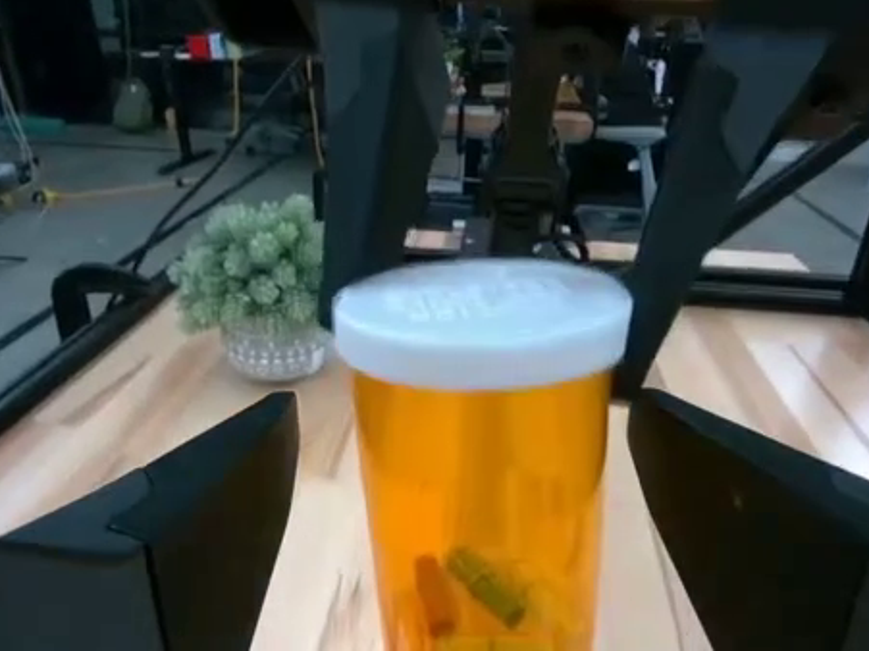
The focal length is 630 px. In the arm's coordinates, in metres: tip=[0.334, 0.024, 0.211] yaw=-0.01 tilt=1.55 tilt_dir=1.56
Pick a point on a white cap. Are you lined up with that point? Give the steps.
White cap: pixel (474, 324)
Going straight down, the gripper lands at: (470, 419)
Gap right in the image ≈ -0.002 m
Gap up in the image ≈ -0.019 m (as if seen from straight overhead; perspective puts the point's pixel above the landing spot)
Image right, in the arm's axes = (cos(yaw), sin(yaw)) = (cos(-0.01), sin(-0.01)) = (1.000, -0.010)
Image up, in the arm's axes = (-sin(yaw), cos(yaw)) = (0.010, 1.000)
Move = gap right * image right + gap up * image up = -0.002 * (1.000, -0.010) + (-0.019) * (0.010, 1.000) = (-0.002, -0.019) m
Target = tip + move = (0.334, 0.024) + (-0.002, -0.019) = (0.332, 0.005) m
Length of the move = sqrt((-0.002)^2 + (-0.019)^2) = 0.019 m
Lined up (within 0.02 m)? 0.019 < 0.02, so yes
